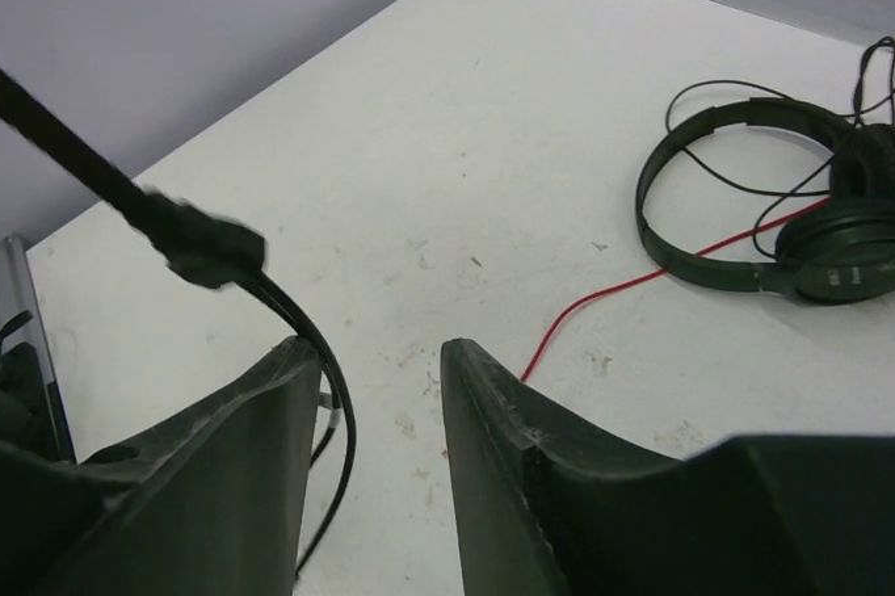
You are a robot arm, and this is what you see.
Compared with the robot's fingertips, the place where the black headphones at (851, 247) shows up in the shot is higher.
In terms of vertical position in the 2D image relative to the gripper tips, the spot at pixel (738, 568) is further down.
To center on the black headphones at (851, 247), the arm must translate right.
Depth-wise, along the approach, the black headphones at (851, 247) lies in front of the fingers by 12.6 centimetres.
